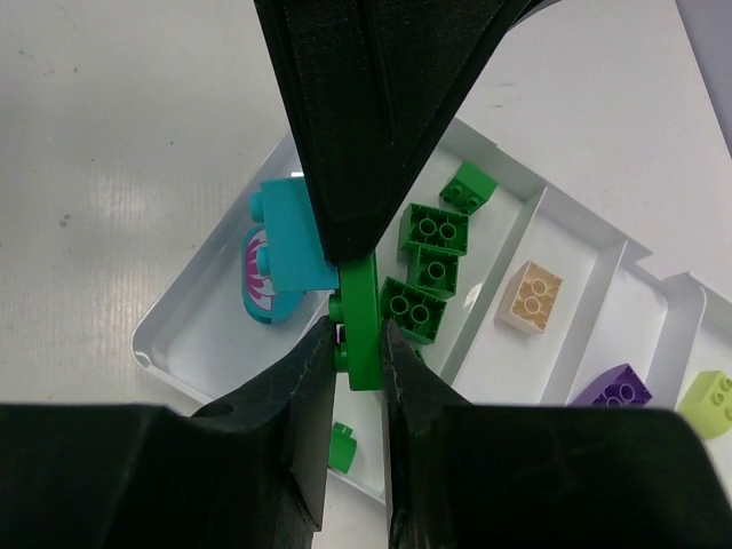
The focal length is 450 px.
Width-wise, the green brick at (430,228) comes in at 30 millimetres.
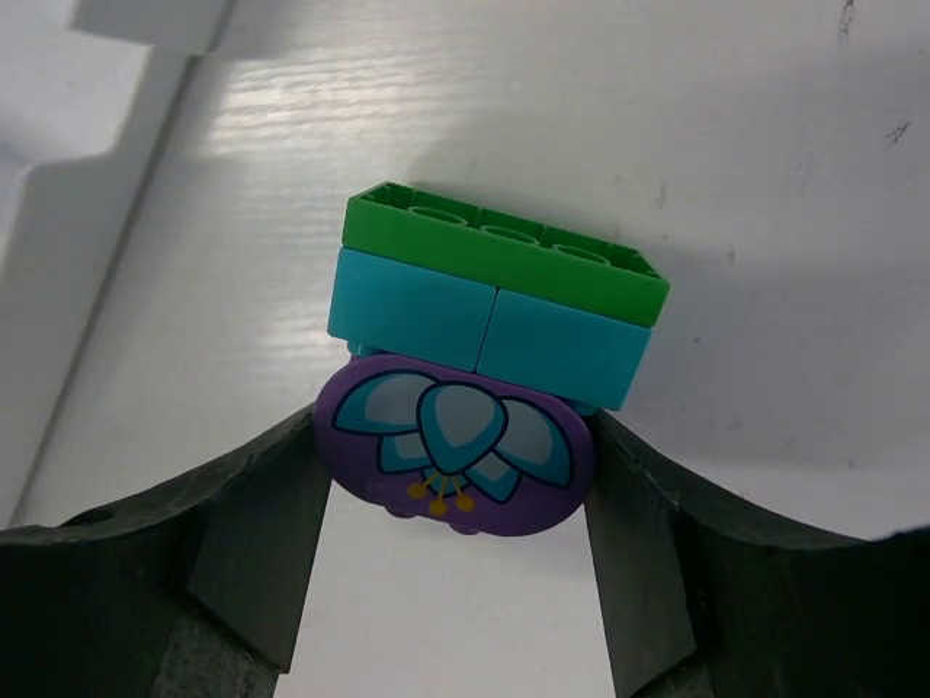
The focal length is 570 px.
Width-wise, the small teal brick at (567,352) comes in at 18 millimetres.
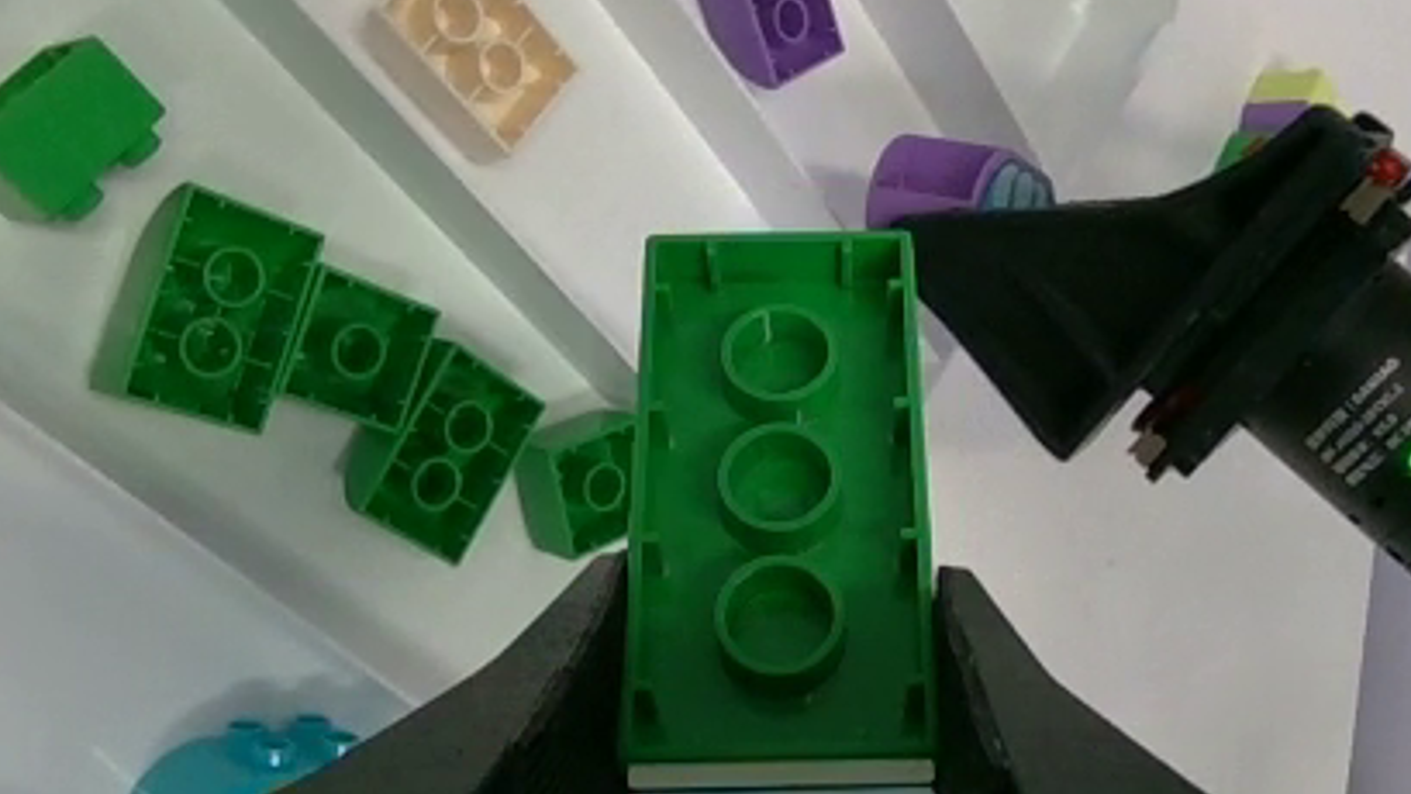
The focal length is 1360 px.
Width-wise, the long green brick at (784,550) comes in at 31 millimetres.
